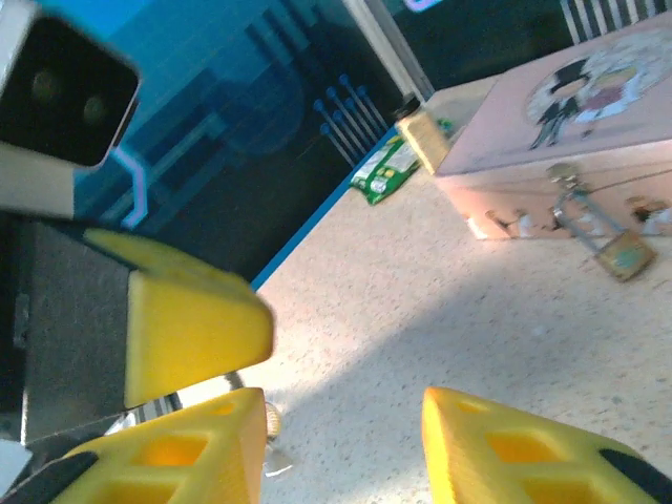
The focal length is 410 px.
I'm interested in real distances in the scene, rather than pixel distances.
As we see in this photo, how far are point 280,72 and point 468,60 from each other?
0.333 m

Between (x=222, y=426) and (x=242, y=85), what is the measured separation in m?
0.710

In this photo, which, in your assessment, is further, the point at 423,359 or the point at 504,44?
the point at 504,44

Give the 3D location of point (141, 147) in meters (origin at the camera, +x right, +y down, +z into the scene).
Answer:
(-0.304, -0.168, 0.632)

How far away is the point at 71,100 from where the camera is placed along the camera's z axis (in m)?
0.130

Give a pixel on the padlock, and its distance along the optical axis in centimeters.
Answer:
(627, 255), 28.5 centimeters

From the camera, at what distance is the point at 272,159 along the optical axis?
2.419ft

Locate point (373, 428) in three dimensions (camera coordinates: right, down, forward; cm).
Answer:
(3.0, 14.4, 34.1)

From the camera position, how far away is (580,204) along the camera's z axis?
310mm

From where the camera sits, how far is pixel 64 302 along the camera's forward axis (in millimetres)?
106

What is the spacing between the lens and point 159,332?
0.335 feet

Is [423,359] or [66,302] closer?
[66,302]

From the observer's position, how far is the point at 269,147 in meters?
0.730

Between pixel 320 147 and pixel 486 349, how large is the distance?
55.4 cm

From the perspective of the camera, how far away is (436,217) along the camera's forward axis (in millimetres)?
498

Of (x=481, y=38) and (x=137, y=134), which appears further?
(x=481, y=38)

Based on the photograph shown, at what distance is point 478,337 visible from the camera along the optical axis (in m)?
0.339

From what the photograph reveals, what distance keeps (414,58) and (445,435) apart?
85.0 centimetres
